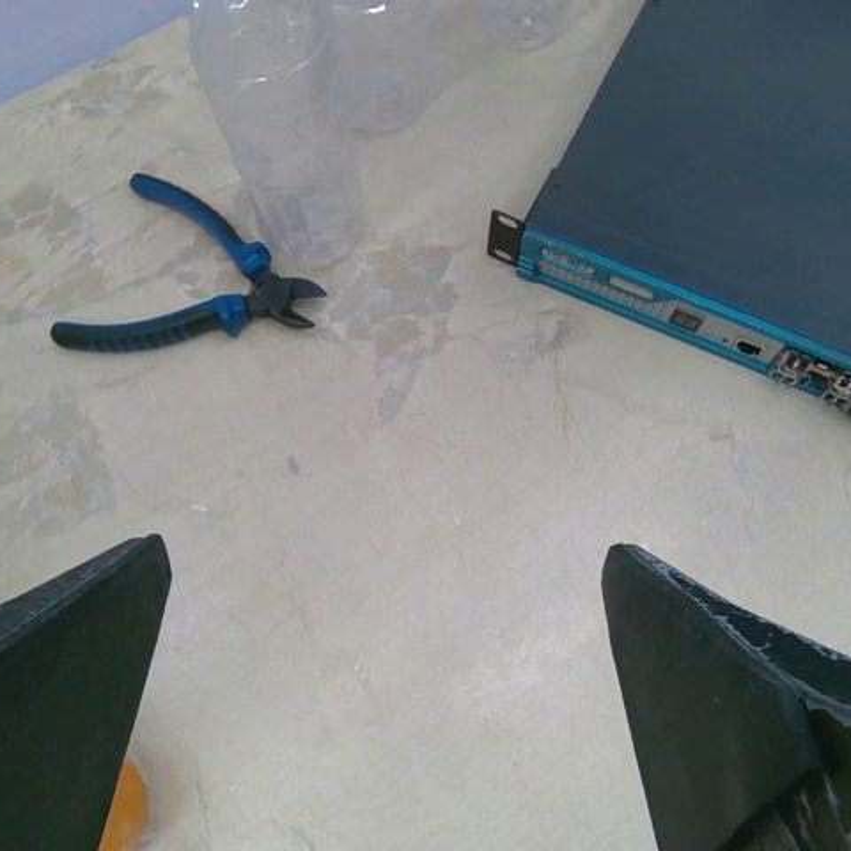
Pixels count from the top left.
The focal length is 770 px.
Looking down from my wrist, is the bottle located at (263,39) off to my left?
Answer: yes
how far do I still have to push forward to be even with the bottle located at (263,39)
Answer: 0.24 meters
